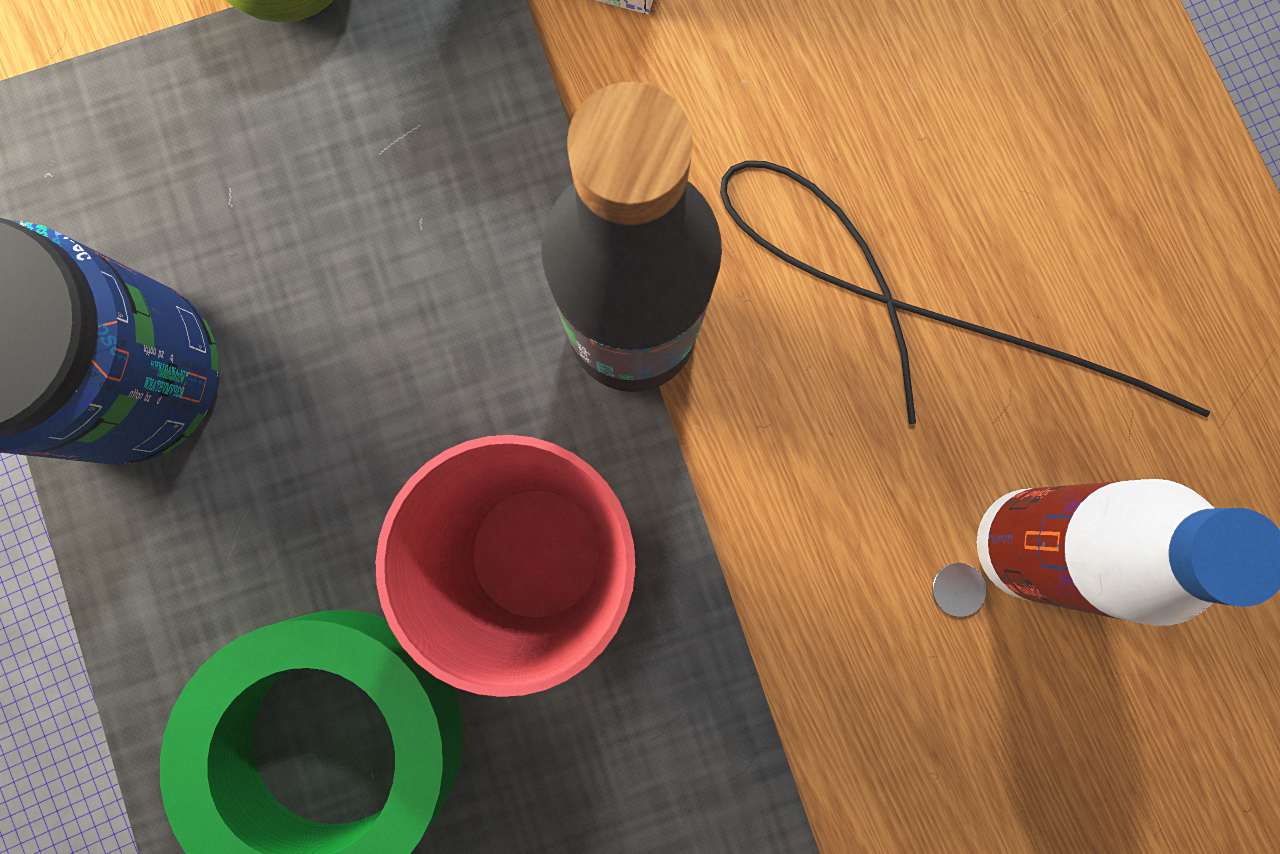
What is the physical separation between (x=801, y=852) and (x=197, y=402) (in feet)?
1.108

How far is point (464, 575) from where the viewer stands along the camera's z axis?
432 millimetres

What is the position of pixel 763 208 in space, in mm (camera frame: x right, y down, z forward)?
(59, -105, 474)

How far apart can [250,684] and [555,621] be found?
0.127 metres

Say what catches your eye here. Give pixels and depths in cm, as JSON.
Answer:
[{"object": "bottle", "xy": [631, 239], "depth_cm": 26.5}]

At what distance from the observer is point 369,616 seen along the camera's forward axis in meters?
0.444

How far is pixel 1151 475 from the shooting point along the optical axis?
463mm

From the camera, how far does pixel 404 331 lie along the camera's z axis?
18.30 inches

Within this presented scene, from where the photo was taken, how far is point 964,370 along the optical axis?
46.7 centimetres

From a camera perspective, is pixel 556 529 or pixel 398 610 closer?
pixel 398 610

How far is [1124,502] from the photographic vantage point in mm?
343

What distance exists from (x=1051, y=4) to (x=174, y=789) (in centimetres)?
53.3

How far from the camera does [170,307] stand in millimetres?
422

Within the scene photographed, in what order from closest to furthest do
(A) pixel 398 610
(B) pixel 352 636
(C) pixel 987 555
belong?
(A) pixel 398 610
(B) pixel 352 636
(C) pixel 987 555

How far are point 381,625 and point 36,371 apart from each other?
0.555 ft

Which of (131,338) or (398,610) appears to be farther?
(131,338)

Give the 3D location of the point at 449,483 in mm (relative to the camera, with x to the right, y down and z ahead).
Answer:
(-72, 21, 375)

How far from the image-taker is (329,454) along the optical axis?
459 mm
